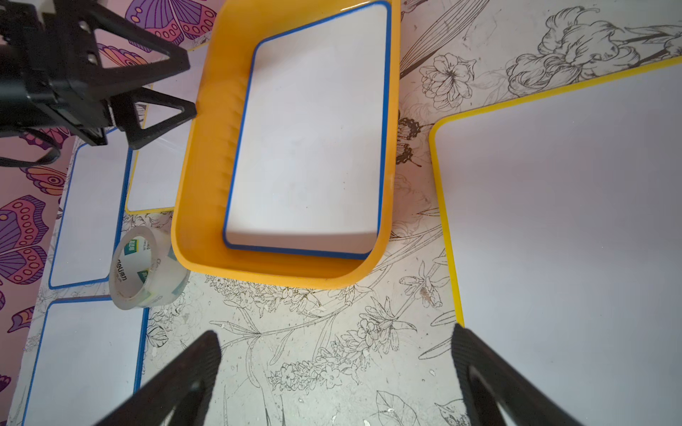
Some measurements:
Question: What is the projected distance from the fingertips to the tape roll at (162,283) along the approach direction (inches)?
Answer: 7.1 inches.

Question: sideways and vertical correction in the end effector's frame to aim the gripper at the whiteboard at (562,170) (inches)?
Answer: Right 7.6 inches, up 0.9 inches.

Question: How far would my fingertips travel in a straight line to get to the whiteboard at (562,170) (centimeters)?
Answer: 23.6 centimeters.

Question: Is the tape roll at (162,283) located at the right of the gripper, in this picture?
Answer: No.

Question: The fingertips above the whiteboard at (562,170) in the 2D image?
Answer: No.

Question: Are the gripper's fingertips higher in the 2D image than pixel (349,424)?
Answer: Yes.

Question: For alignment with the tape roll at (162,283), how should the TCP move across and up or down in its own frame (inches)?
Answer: Left 9.1 inches, down 5.4 inches.

